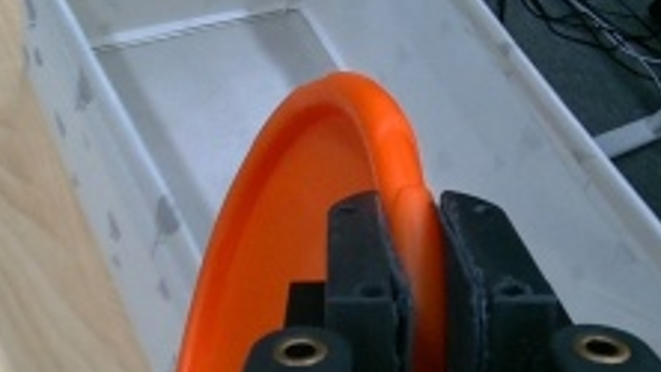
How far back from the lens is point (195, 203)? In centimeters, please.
51.9 centimeters
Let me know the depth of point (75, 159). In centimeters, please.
43.3 centimeters
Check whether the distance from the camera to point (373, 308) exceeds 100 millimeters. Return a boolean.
False
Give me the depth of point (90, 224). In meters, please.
0.475 meters
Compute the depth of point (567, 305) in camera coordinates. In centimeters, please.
47.9 centimeters
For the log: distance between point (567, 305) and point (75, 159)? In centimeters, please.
36.5 centimeters
